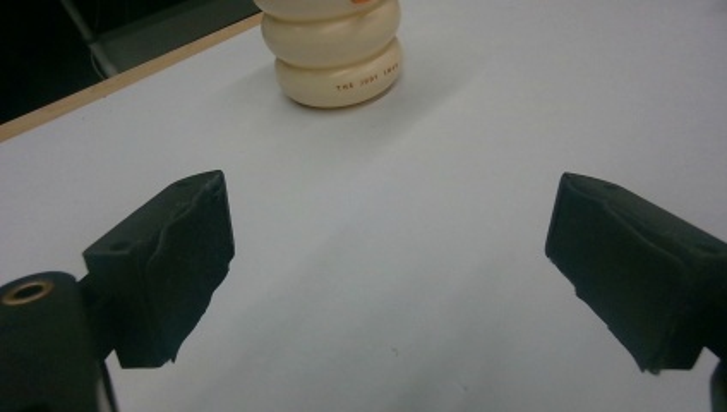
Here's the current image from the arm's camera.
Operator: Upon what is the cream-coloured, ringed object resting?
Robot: The cream-coloured, ringed object is resting on a white surface.
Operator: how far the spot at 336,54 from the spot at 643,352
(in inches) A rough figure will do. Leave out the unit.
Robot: 9
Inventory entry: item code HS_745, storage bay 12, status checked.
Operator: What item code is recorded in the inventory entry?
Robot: The recorded item code is HS_745.
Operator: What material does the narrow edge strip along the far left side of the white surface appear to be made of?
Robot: The edge strip appears to be made of wood.
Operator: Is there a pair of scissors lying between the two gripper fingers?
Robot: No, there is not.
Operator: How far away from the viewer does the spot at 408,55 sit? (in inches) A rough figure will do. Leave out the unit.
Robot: 13
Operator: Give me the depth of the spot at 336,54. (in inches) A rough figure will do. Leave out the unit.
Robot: 10
